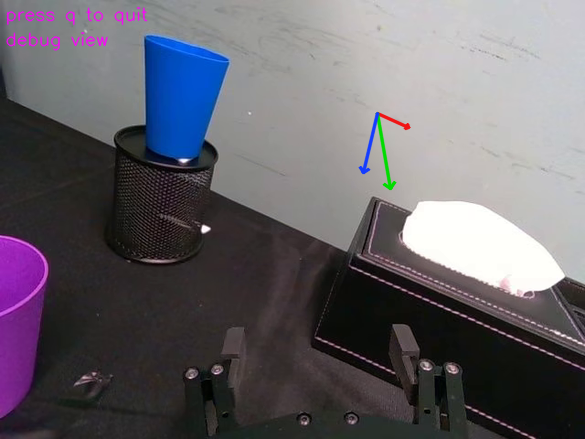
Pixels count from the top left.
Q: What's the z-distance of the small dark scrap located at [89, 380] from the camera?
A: 0.21 m
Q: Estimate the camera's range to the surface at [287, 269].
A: 0.37 m
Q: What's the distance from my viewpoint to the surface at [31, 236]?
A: 0.30 m
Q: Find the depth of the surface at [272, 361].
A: 0.27 m
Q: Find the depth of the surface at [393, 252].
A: 0.27 m
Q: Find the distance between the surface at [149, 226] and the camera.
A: 0.30 m
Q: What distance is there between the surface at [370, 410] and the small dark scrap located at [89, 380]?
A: 0.19 m
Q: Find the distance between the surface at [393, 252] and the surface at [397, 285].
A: 0.03 m
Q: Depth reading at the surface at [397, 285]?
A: 0.25 m
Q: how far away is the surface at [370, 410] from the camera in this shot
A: 0.26 m
